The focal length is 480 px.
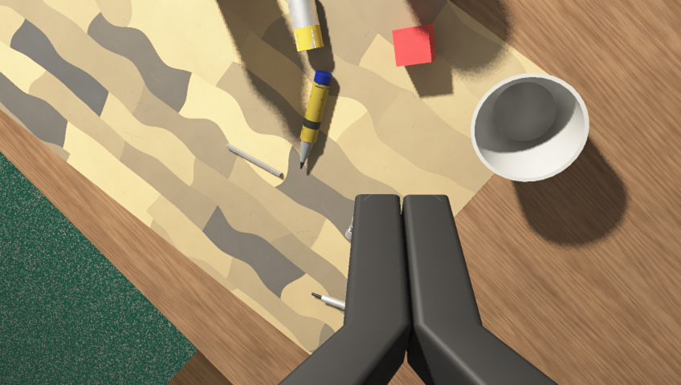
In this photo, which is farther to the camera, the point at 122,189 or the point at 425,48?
the point at 122,189

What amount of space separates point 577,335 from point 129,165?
0.553 m

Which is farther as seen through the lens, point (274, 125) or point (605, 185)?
point (274, 125)

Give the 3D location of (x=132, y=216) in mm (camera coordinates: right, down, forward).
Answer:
(-273, 31, 629)

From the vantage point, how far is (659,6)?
0.382 meters

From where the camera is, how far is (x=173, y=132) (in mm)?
565

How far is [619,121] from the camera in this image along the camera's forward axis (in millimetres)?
418

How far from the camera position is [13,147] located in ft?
2.147

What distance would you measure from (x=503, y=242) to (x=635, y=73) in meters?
0.192

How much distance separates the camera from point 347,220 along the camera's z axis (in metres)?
0.534

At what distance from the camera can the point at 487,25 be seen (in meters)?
0.424

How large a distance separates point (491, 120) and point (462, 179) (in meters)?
0.068

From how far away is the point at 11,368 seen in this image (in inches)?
90.56

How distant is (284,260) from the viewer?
0.578m

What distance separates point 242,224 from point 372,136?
20.0 cm

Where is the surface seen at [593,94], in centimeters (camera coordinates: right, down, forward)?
(22.1, -8.6, 41.7)

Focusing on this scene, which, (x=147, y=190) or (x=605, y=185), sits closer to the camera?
(x=605, y=185)
